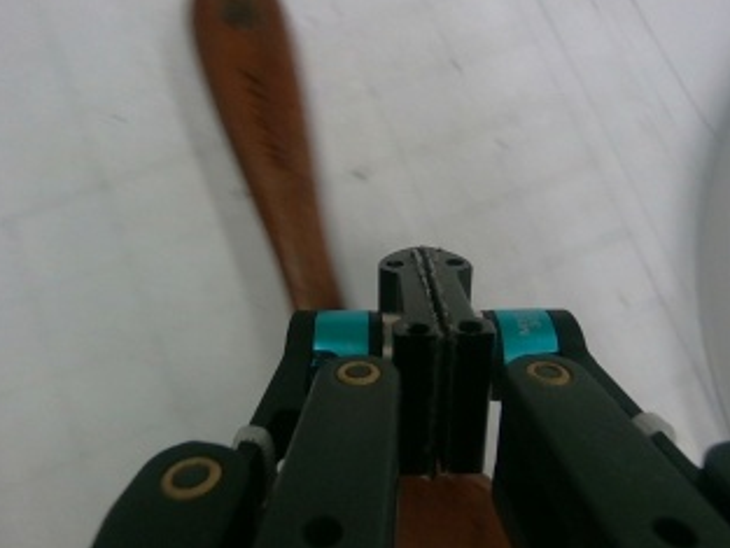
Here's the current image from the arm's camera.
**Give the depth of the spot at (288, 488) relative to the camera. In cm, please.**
4.9 centimetres

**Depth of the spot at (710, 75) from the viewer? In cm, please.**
13.6 centimetres

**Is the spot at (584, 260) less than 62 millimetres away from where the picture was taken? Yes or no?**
No

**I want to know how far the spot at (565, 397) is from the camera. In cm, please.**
6.3 centimetres

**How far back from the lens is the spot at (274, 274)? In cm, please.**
12.4 centimetres

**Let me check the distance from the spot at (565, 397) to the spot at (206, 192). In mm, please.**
97 millimetres

